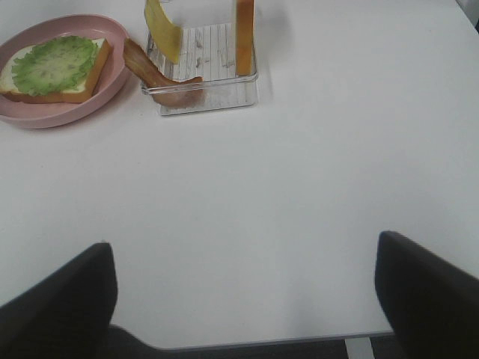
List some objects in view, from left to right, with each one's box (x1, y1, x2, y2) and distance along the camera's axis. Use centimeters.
pink plate: [0, 15, 129, 129], 49.9 cm
bread slice: [0, 38, 112, 104], 46.1 cm
yellow cheese slice: [144, 0, 182, 64], 50.4 cm
yellow cheese slice: [236, 0, 254, 76], 41.0 cm

